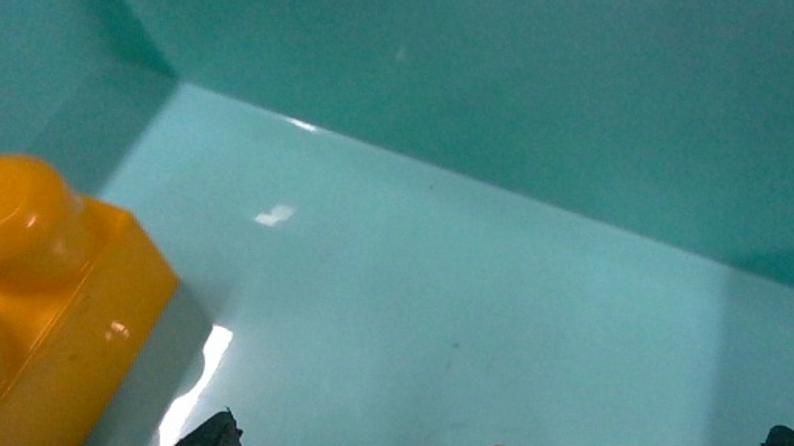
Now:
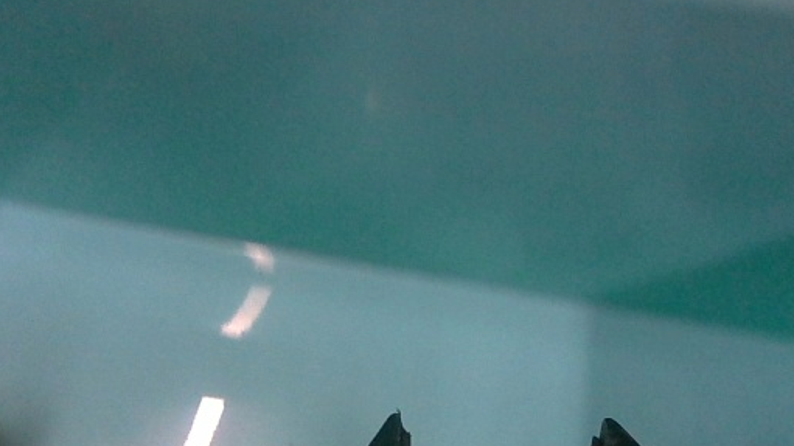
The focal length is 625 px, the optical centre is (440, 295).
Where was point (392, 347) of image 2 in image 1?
[545, 271]
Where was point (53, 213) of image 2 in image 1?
[240, 103]
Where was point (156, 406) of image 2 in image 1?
[332, 288]
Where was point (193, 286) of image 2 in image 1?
[367, 189]
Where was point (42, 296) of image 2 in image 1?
[229, 175]
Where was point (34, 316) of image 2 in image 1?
[222, 192]
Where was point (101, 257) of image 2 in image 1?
[283, 149]
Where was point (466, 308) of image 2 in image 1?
[613, 248]
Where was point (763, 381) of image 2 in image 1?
out of view
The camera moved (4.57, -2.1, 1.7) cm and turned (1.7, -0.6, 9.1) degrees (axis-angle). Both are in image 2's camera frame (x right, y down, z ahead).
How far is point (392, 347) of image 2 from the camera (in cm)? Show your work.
Match in image 1: (545, 271)
Lens distortion: small
Corrected for the turn = (545, 271) rotated by (-1.7, 0.6, -9.1) degrees = (548, 273)
Parallax in x = 548 - 392 = 156 px
Pixels from centre = 548 - 440 = 108 px
Depth = (focal length * move right - pixels from centre * move ahead) / parallax = (625 * 4.57 - 108 * 1.7) / 156 = (2856.25 - 183.6) / 156 = 2672.65 / 156 = 17.1 cm
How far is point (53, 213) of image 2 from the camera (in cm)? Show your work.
Match in image 1: (240, 103)
Lens distortion: small
Corrected for the turn = (240, 103) rotated by (-1.7, 0.6, -9.1) degrees = (223, 157)
Parallax in x = 223 - 53 = 170 px
Pixels from centre = 223 - 440 = -217 px
Depth = (focal length * move right - pixels from centre * move ahead) / parallax = (625 * 4.57 - (-217) * 1.7) / 170 = (2856.25 - (-368.9)) / 170 = 3225.15 / 170 = 19.0 cm
